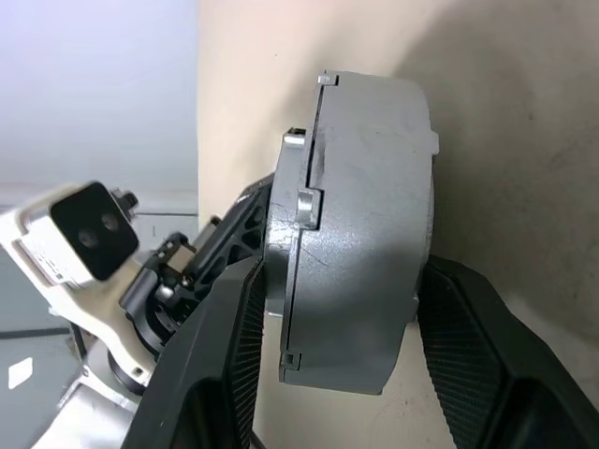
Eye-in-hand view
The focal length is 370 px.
Of the two, the spot at pixel 399,96 and the spot at pixel 226,413, which one is farther back?
a: the spot at pixel 226,413
b: the spot at pixel 399,96
Answer: b
Which one is less deep in the scene, the spot at pixel 405,67 or the spot at pixel 504,144?
a: the spot at pixel 504,144
b: the spot at pixel 405,67
Answer: a
What is the depth value of the motor housing at pixel 373,214?
a: 154 millimeters
b: 78 millimeters
Answer: b
What's the length of the vector from the spot at pixel 399,96 to the motor housing at pixel 373,214?
a: 34 millimeters
b: 6 millimeters
c: 19 millimeters
d: 10 millimeters
Answer: a
is the spot at pixel 420,253 further away than 50 millimeters from cam
a: No
b: Yes
Answer: b
